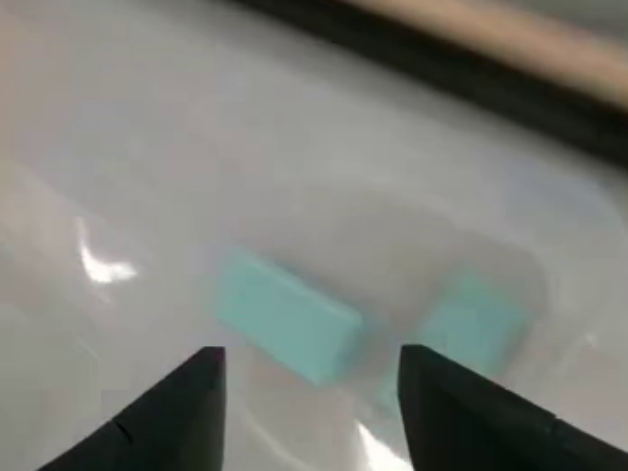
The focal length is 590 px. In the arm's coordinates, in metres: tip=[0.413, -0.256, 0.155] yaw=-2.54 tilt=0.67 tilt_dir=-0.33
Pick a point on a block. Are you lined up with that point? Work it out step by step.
Block: at (296, 323)
Going straight down, the gripper lands at: (451, 375)
Error right in the picture ≈ -0.053 m
Error up in the picture ≈ 0.020 m
Picture right, in the arm's axes = (cos(yaw), sin(yaw)) = (cos(-2.54), sin(-2.54)) = (-0.824, -0.566)
Picture up, in the arm's axes = (-sin(yaw), cos(yaw)) = (0.566, -0.824)
Move = error right * picture right + error up * picture up = -0.053 * (-0.824, -0.566) + 0.020 * (0.566, -0.824) = (0.055, 0.014) m
New position = tip + move = (0.413, -0.256) + (0.055, 0.014) = (0.468, -0.242) m
Distance to move = sqrt(0.055^2 + 0.014^2) = 0.057 m
Lined up (within 0.02 m)? 0.057 >= 0.02, so no
